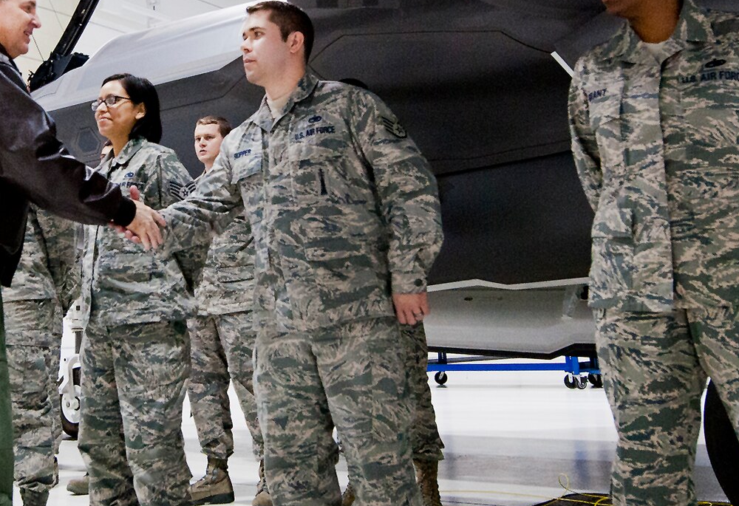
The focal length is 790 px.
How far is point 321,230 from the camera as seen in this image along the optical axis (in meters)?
2.01

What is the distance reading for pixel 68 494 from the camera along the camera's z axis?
4227mm

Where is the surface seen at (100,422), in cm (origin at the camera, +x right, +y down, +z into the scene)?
(-81, 51, 227)

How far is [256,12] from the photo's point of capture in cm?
218

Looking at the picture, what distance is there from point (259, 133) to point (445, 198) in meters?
1.60

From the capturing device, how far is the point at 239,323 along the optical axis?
396 centimetres

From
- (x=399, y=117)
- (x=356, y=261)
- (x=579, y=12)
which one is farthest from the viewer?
(x=399, y=117)

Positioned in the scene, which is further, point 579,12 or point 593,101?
point 579,12

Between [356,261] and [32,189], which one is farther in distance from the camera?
[356,261]

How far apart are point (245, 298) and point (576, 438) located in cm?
324

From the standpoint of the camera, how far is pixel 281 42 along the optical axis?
7.10ft

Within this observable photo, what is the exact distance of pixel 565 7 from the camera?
9.34 feet

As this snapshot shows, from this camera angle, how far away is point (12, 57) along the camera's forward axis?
6.50ft

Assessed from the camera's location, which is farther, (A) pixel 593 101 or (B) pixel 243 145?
(B) pixel 243 145

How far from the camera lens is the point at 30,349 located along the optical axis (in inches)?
104

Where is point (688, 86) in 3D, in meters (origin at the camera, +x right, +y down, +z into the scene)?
(0.65, -0.34, 1.80)

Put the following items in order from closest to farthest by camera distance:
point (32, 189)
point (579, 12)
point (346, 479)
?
1. point (32, 189)
2. point (579, 12)
3. point (346, 479)

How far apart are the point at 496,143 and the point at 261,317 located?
5.26 ft

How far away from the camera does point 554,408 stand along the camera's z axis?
28.0 ft

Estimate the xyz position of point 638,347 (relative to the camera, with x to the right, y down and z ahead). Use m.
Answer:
(0.54, 0.20, 1.75)

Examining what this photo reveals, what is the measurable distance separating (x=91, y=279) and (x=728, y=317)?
1.67 m

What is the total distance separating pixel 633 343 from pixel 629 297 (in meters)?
0.10

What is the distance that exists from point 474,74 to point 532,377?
1021cm
